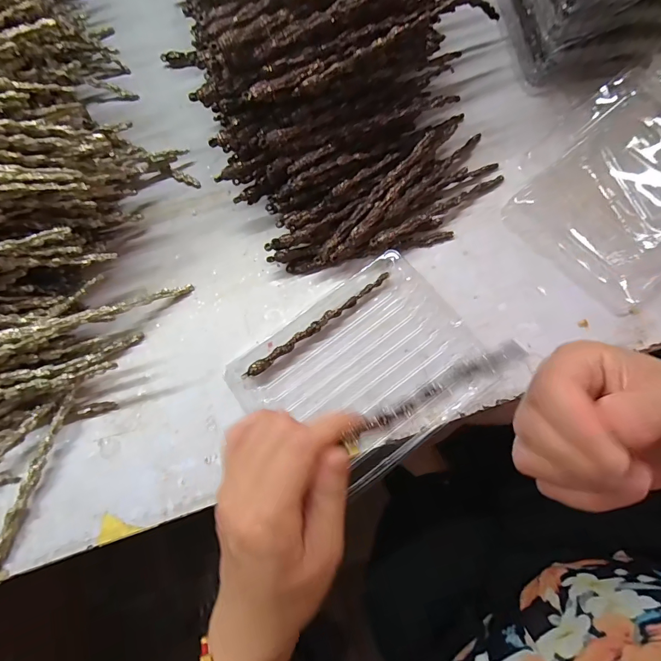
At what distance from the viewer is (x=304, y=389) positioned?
0.345 m

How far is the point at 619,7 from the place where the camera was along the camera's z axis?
34.8 centimetres

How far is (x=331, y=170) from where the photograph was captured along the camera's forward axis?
34.6 cm

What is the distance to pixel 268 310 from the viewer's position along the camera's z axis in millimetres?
366

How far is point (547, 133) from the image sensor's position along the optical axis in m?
0.389

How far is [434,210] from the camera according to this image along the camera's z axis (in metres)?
0.369

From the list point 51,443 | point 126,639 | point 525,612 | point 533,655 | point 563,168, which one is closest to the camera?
point 533,655

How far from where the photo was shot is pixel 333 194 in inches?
13.72

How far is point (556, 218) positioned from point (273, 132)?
26.3cm

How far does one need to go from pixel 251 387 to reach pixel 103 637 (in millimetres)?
686

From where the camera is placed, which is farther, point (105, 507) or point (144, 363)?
point (144, 363)

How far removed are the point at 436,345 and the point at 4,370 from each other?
1.155 ft

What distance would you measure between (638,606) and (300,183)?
360 mm

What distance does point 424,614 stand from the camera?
0.408m

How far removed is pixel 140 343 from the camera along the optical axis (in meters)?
0.361

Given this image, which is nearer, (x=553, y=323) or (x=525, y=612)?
(x=525, y=612)

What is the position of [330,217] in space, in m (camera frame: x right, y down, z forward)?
(0.000, -0.099, 0.353)

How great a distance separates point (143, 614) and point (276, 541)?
81.4 centimetres

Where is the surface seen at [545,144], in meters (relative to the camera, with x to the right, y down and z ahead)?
(0.207, -0.179, 0.388)

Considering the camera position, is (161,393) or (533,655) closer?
(533,655)

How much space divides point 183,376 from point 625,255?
394 millimetres

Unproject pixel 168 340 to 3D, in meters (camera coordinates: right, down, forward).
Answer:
(-0.145, 0.009, 0.361)

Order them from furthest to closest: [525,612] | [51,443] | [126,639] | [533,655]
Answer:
[126,639], [51,443], [525,612], [533,655]
